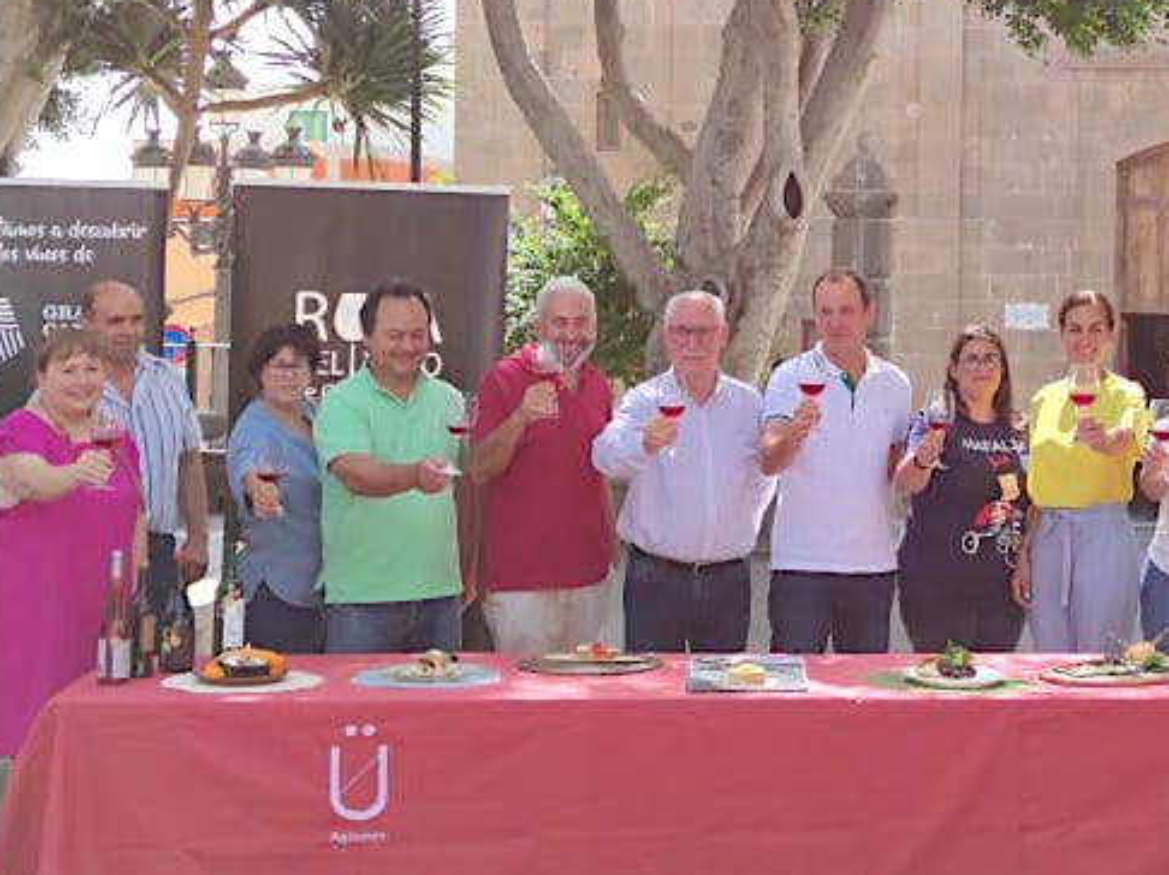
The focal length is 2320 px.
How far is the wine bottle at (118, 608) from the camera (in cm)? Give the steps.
Endpoints: (116, 548), (116, 683)
Actual size: about 32.7 cm
Size in pixels = 683 - 548 = 135 px
Distance from the camera = focal length * actual size / size in pixels = 2320 * 32.7 / 135 = 562.0 cm
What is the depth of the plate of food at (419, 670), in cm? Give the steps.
Endpoints: (356, 675), (501, 675)
Actual size: about 35.2 cm
Size in pixels = 501 - 356 = 145 px
Distance from the camera = focal length * actual size / size in pixels = 2320 * 35.2 / 145 = 563.2 cm
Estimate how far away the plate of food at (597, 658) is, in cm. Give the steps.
Endpoints: (522, 660), (659, 660)
Actual size: about 34.4 cm
Size in pixels = 659 - 522 = 137 px
Distance from the camera = focal length * actual size / size in pixels = 2320 * 34.4 / 137 = 582.5 cm
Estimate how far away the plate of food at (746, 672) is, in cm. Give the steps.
Endpoints: (685, 674), (807, 674)
Actual size: about 29.8 cm
Size in pixels = 807 - 685 = 122 px
Distance from the camera = focal length * actual size / size in pixels = 2320 * 29.8 / 122 = 566.7 cm
